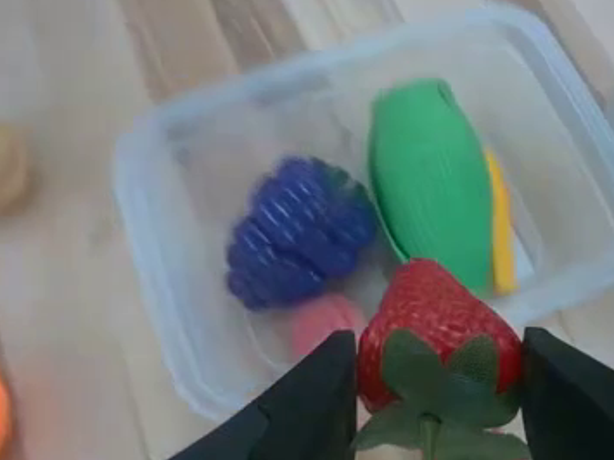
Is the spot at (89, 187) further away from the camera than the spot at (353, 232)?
yes

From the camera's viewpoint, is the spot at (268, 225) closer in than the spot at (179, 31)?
yes

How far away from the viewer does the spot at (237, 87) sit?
The depth is 219mm.

